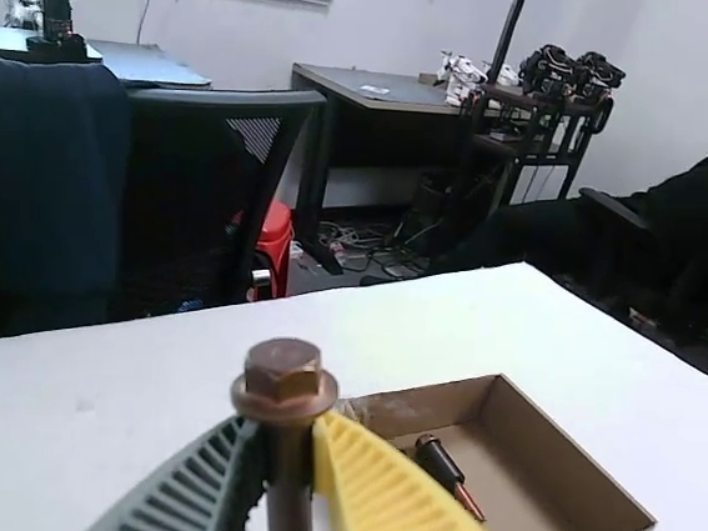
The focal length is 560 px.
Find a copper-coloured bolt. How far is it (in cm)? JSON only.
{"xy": [282, 390], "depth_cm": 10.9}
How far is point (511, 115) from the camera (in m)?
2.181
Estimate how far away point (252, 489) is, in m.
0.106
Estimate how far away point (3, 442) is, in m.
0.383
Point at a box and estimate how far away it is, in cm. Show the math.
Location: (568, 525)
Endpoints: (473, 495), (544, 414)
Apparent size = √((544 − 473)² + (495 − 414)²) = 108 px
Physical size ≈ 7.9 cm
Distance from the camera = focal length × physical size ÷ apparent size = 560 × 7.9 ÷ 108 = 41.0 cm
